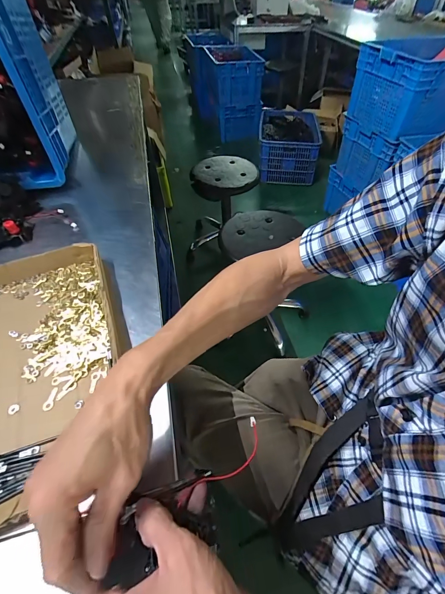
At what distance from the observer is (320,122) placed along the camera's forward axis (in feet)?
7.40

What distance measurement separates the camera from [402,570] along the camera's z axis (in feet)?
1.07

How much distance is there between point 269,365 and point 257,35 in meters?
2.58

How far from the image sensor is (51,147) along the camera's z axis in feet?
1.94

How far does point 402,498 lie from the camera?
0.27 metres

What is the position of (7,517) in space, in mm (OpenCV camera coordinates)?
(-183, 187, 284)

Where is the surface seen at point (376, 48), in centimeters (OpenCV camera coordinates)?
(61.3, -98.2, 99.6)

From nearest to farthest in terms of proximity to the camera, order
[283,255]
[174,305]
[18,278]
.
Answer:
1. [283,255]
2. [18,278]
3. [174,305]

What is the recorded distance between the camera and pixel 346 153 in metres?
1.42

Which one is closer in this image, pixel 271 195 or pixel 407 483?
pixel 407 483

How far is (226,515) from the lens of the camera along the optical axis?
440 millimetres

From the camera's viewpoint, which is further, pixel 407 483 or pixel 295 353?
pixel 295 353

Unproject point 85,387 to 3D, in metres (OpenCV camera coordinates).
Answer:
(-0.159, 0.105, 0.368)

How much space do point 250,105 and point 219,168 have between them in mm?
1286

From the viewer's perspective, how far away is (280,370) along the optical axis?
557 millimetres

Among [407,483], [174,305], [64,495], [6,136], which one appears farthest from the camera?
[174,305]

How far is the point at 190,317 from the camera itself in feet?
1.00

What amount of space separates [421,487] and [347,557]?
193 millimetres

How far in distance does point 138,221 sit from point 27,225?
203mm

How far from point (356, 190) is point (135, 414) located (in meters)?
1.60

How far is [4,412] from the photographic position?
35.8 cm

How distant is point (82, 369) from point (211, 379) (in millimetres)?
218

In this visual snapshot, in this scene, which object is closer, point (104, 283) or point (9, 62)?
point (104, 283)
